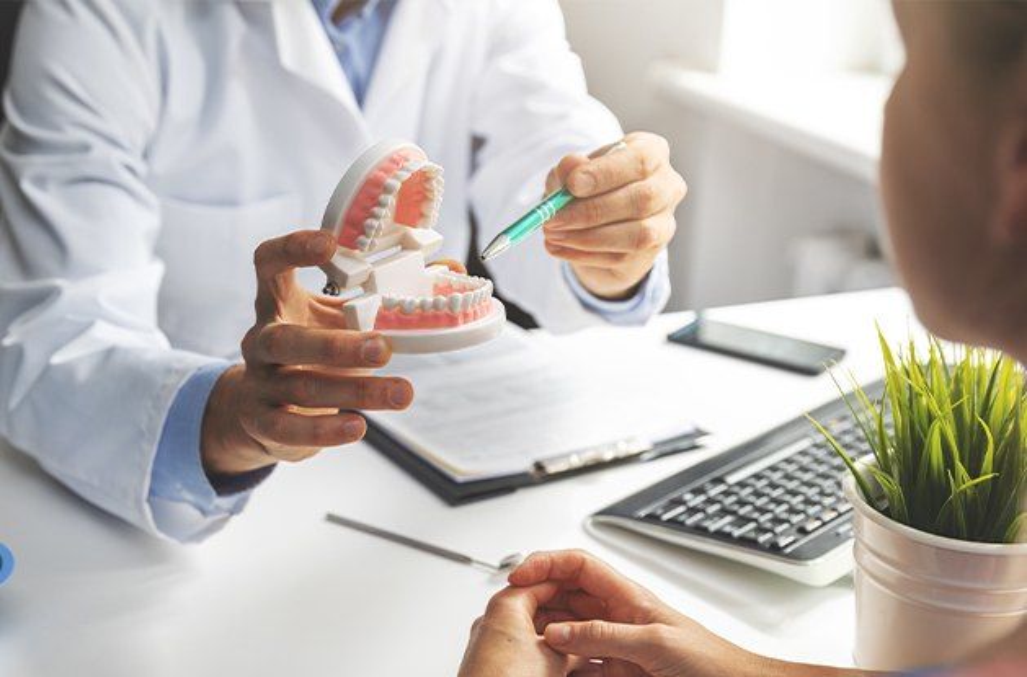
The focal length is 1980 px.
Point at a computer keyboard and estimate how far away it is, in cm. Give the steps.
Position in the image: (761, 500)
Endpoints: (595, 522), (869, 451)
Size in the image = √((869 − 595)² + (522 − 451)²) = 283 px
Physical size ≈ 19.7 cm
Depth = focal length × physical size ÷ size in the image = 1980 × 19.7 ÷ 283 = 137.8 cm
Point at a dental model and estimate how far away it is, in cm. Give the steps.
Position in the image: (399, 256)
Endpoints: (358, 159), (444, 349)
Size in the image = √((444 − 358)² + (349 − 159)²) = 209 px
Physical size ≈ 11.8 cm
Depth = focal length × physical size ÷ size in the image = 1980 × 11.8 ÷ 209 = 111.8 cm
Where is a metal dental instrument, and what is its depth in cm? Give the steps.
Position in the image: (426, 547)
Endpoints: (325, 519), (511, 568)
Size in the image = √((511 − 325)² + (568 − 519)²) = 192 px
Physical size ≈ 13.2 cm
Depth = focal length × physical size ÷ size in the image = 1980 × 13.2 ÷ 192 = 136.1 cm
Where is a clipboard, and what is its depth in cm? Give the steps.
Position in the image: (528, 475)
Endpoints: (381, 452), (701, 446)
Size in the image = √((701 − 381)² + (452 − 446)²) = 320 px
Physical size ≈ 23.8 cm
Depth = focal length × physical size ÷ size in the image = 1980 × 23.8 ÷ 320 = 147.3 cm
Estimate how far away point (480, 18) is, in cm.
188.9
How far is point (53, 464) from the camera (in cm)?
145.4
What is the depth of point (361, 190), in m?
1.099
